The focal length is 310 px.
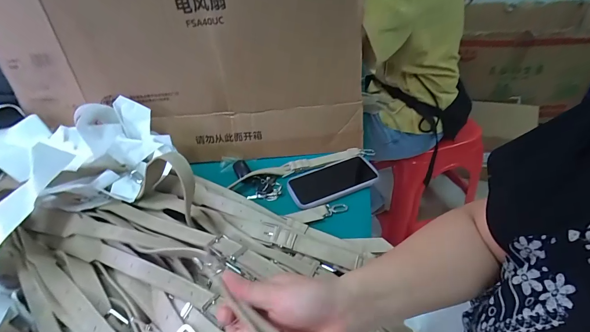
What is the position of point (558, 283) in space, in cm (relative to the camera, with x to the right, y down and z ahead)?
(17.6, 7.8, 20.4)

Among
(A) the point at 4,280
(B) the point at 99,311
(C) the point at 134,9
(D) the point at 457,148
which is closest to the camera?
(B) the point at 99,311

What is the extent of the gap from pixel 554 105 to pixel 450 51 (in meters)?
0.91

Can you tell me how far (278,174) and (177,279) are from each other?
29.6cm

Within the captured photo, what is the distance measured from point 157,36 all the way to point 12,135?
0.41 metres

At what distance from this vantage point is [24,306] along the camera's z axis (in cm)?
41.9

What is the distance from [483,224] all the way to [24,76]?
92.7 cm

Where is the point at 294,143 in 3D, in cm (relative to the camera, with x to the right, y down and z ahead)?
(-0.1, -5.1, 68.3)

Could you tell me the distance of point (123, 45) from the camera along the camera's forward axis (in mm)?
620

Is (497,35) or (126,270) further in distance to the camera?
(497,35)

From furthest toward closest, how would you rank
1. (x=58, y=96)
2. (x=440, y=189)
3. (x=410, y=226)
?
(x=440, y=189) → (x=410, y=226) → (x=58, y=96)

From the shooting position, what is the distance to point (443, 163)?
106.1 centimetres

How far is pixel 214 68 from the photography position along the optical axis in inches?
24.79

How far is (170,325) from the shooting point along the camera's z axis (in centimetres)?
34.5

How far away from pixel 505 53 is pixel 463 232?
1.23 m

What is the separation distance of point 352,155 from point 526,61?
107.1cm

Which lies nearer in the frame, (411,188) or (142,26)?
(142,26)

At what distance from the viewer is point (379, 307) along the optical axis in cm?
28.2

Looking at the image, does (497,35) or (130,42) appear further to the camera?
(497,35)

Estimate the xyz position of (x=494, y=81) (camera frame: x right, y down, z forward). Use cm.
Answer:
(82.8, -35.3, 126.7)

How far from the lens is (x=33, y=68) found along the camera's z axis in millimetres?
666

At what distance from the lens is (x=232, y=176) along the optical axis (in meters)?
0.66

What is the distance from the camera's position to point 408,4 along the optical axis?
642 millimetres
